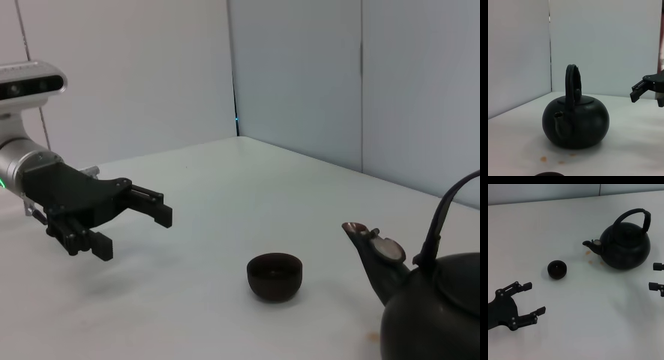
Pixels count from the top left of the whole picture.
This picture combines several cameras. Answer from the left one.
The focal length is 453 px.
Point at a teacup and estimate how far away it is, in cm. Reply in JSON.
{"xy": [275, 275], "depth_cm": 43.4}
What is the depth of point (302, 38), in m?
0.80
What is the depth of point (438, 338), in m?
0.26
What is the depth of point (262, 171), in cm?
80.6
